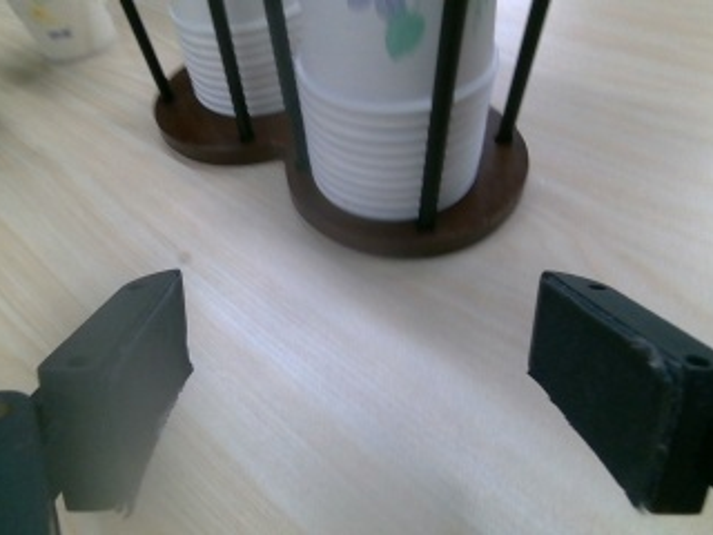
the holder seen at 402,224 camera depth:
19.3 centimetres
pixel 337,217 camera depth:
19.8 centimetres
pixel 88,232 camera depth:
21.6 centimetres
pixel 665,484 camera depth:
7.2 centimetres
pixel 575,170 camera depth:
22.3 centimetres
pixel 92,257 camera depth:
20.7 centimetres
